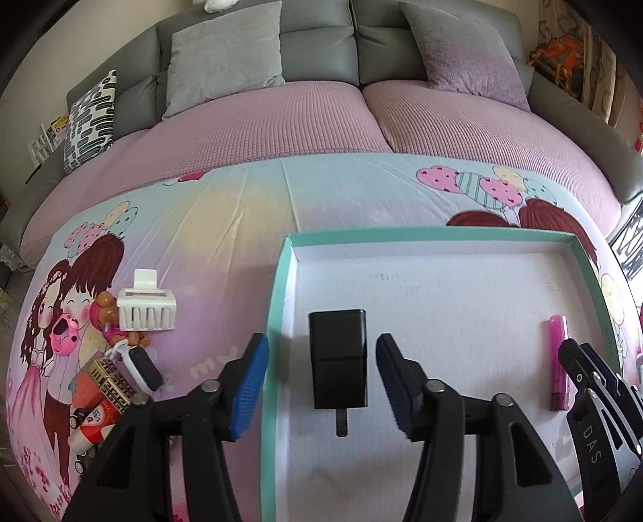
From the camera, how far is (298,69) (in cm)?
57.3

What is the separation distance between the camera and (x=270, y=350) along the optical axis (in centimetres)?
13.5

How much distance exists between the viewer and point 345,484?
10.9 cm

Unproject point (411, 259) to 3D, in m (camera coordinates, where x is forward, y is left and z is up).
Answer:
(0.185, -0.071, 0.013)

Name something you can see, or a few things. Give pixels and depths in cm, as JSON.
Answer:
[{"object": "small white-and-black gadget", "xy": [141, 363], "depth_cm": 13.7}, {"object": "white plastic hair clip", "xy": [147, 307], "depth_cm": 15.4}, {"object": "black rectangular plastic charger plug", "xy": [338, 359], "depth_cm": 11.6}]

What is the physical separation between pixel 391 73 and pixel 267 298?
2.715 ft

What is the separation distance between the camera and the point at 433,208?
0.710 feet

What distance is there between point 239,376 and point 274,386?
0.056m

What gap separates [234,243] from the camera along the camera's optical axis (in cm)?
21.7

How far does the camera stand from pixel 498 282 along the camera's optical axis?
0.165m

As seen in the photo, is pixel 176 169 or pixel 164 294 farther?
pixel 176 169

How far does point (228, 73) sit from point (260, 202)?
1.958 ft

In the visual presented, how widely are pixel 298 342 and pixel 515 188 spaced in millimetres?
315

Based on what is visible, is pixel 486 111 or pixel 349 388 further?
pixel 486 111

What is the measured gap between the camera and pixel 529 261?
170 mm

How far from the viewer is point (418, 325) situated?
0.519 feet

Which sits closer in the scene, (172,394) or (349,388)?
(349,388)

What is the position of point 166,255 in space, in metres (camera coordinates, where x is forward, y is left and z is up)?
(0.220, 0.160, 0.022)
